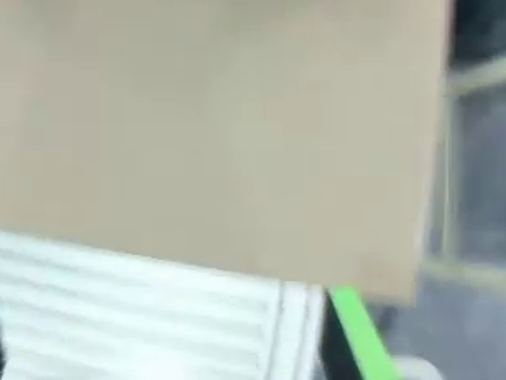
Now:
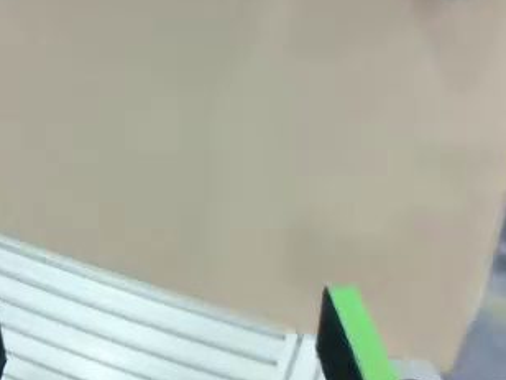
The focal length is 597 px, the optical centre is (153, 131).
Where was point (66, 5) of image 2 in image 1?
[35, 29]
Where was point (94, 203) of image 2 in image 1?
[71, 191]
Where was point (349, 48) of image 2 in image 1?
[271, 29]
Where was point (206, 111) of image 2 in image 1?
[156, 99]
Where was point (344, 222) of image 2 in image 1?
[287, 180]
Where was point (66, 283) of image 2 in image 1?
[67, 284]
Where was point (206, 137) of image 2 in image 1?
[158, 121]
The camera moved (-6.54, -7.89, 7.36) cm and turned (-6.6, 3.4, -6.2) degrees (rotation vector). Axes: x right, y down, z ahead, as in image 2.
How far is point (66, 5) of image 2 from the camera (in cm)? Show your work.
Match in image 1: (35, 29)
Lens distortion: small
Without the rotation = (35, 29) rotated by (6.6, -3.4, 6.2) degrees = (10, -60)
Shift in y = -60 - 5 = -65 px
Pixels from centre = -60 - 131 = -191 px
Depth = (focal length * move down - pixels from centre * move ahead) / shift = (597 * (-7.89) - (-191) * 7.36) / (-65) = (-4710.33 - (-1405.76)) / (-65) = -3304.57 / (-65) = 50.8 cm
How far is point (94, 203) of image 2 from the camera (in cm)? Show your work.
Match in image 1: (71, 191)
Lens distortion: small
Without the rotation = (71, 191) rotated by (6.6, -3.4, 6.2) degrees = (33, 111)
Shift in y = 111 - 203 = -92 px
Pixels from centre = 111 - 131 = -20 px
Depth = (focal length * move down - pixels from centre * move ahead) / shift = (597 * (-7.89) - (-20) * 7.36) / (-92) = (-4710.33 - (-147.2)) / (-92) = -4563.13 / (-92) = 49.6 cm
